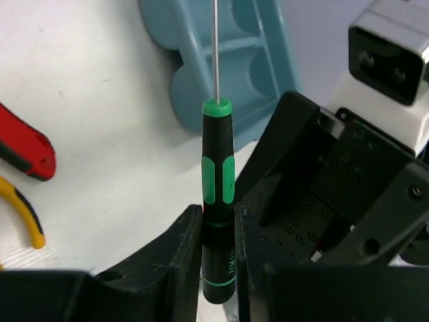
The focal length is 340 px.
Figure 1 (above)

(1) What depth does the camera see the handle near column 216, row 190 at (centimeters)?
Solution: 12.8 centimetres
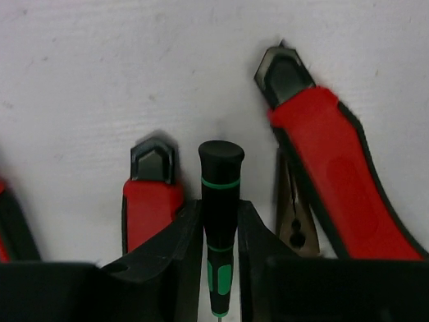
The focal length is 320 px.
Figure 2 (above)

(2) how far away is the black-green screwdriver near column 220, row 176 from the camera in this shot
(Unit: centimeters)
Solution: 12.5 centimetres
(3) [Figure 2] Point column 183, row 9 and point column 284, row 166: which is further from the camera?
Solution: Point column 284, row 166
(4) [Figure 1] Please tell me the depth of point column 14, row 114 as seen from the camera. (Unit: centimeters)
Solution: 30.1 centimetres
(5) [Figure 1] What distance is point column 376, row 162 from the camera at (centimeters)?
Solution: 17.5 centimetres
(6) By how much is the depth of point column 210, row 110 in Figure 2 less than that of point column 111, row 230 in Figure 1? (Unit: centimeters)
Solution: 24.6 centimetres
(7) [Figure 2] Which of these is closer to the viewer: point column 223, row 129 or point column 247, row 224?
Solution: Point column 247, row 224
